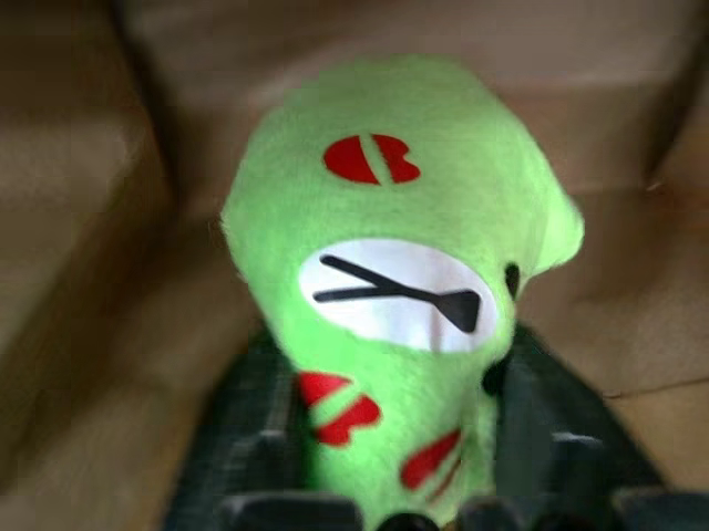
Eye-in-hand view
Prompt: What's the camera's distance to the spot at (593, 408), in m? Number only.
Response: 0.066

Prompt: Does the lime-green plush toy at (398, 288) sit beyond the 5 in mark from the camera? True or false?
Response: False

